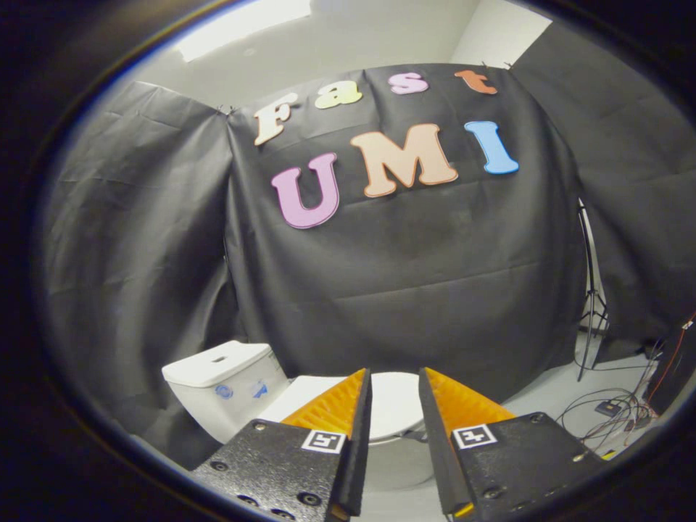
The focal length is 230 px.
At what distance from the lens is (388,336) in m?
0.731

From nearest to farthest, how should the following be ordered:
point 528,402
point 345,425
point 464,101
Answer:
point 345,425
point 528,402
point 464,101

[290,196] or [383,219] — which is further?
[290,196]

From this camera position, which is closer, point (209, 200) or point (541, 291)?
point (541, 291)

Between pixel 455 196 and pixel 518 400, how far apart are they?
2.874ft

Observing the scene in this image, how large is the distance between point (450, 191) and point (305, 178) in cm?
55.6

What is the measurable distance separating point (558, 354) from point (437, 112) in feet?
4.239

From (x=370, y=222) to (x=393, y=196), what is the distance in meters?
0.129

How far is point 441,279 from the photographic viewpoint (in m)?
0.695

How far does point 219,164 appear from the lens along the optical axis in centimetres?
96.2

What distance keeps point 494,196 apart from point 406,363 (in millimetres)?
733

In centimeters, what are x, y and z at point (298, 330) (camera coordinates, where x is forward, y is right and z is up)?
(83.1, -19.6, -29.5)

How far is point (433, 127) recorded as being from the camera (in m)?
0.718

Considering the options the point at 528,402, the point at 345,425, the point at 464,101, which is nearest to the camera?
the point at 345,425

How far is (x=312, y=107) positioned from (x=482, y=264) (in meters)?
1.139

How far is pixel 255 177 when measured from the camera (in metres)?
0.969

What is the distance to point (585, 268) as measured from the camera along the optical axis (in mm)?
562

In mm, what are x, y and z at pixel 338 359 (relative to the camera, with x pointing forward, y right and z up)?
(781, -48, -408)

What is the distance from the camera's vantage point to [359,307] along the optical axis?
2.516 ft

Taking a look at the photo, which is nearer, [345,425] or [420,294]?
[345,425]

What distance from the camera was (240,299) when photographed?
0.845 m

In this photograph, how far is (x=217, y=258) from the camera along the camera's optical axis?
2.788 ft

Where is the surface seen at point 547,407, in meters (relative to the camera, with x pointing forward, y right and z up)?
(0.385, 0.604, -0.562)
